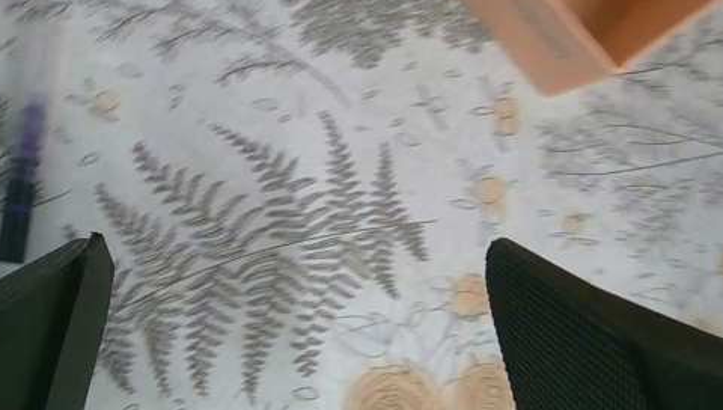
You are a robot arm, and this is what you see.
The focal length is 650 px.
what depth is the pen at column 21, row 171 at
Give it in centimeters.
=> The pen at column 21, row 171 sits about 21.2 cm away.
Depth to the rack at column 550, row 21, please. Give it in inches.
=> 9.9 in, roughly.
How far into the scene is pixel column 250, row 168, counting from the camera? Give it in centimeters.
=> 24.1 cm, roughly.
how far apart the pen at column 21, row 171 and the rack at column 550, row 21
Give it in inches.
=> Approximately 7.9 in.
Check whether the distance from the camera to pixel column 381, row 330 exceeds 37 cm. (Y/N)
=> N
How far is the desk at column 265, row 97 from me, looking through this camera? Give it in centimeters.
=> Roughly 24.5 cm from the viewpoint.
